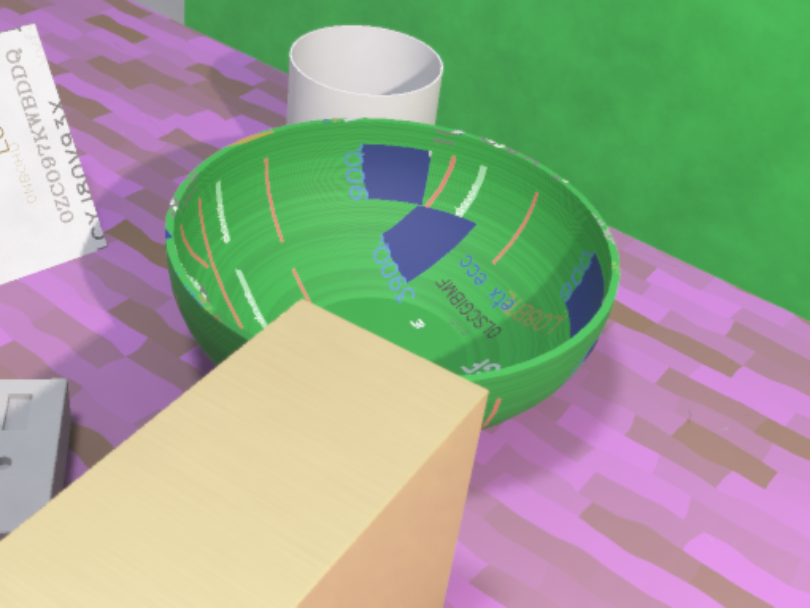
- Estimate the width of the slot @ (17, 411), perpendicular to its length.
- 1 cm.
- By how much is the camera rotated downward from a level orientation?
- 38°.
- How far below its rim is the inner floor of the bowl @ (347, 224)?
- 8 cm.
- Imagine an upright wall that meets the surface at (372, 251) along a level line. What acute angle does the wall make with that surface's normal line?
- 35°.
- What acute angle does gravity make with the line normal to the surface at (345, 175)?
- 68°.
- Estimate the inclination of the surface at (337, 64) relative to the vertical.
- 0°.
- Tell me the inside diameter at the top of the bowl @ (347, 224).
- 21 cm.
